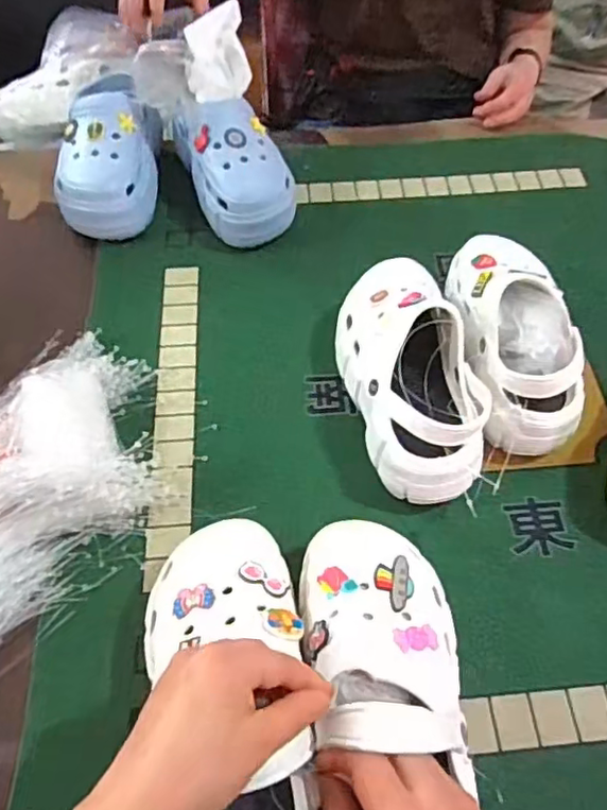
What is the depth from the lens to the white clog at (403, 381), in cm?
62.1
